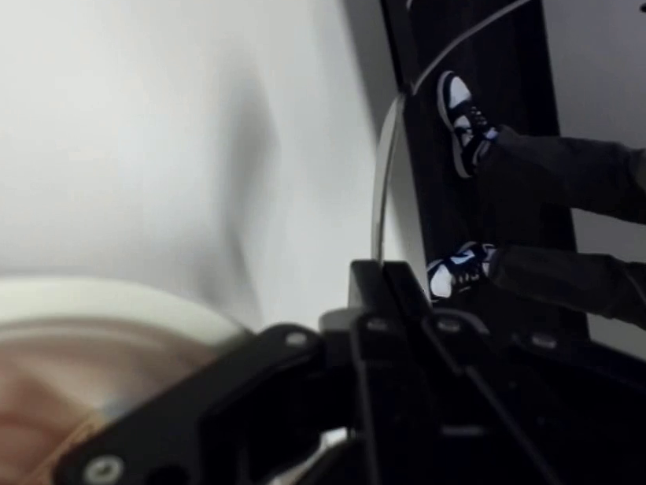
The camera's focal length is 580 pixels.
How far does the point at (226, 75) lie from the point of view of this shot in cm? A rough figure will do. Reply in plain English.
=> Relative to the camera, the point at (226, 75) sits at a depth of 19 cm.
How far does the point at (75, 320) lie from the point of view of this shot in cm? A rough figure will do. Reply in plain English.
=> Relative to the camera, the point at (75, 320) sits at a depth of 16 cm.
How far does the point at (310, 288) lie from the point of view of this shot in cm? A rough figure will do. Reply in plain English.
=> Relative to the camera, the point at (310, 288) sits at a depth of 22 cm.
How far does the point at (20, 168) lie from the point of view of this shot in cm? A rough figure will do. Reply in plain English.
=> Relative to the camera, the point at (20, 168) sits at a depth of 14 cm.
How far does the point at (492, 112) lie from the point of view of this shot in cm? A rough figure will do. Reply in plain English.
=> Relative to the camera, the point at (492, 112) sits at a depth of 164 cm.
